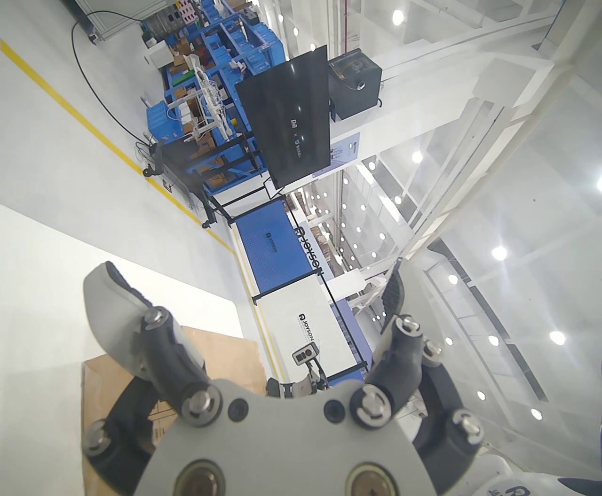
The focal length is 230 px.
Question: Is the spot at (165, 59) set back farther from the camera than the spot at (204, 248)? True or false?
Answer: True.

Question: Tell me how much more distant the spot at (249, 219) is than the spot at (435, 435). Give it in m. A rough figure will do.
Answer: 3.9 m.

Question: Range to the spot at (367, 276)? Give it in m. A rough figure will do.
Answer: 6.1 m.

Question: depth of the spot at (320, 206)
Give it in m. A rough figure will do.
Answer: 6.6 m.

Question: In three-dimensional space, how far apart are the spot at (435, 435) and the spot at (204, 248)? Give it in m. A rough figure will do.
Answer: 2.7 m.

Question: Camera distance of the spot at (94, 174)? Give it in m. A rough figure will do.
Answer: 1.3 m.

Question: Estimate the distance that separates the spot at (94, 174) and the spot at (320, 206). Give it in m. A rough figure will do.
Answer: 5.7 m.

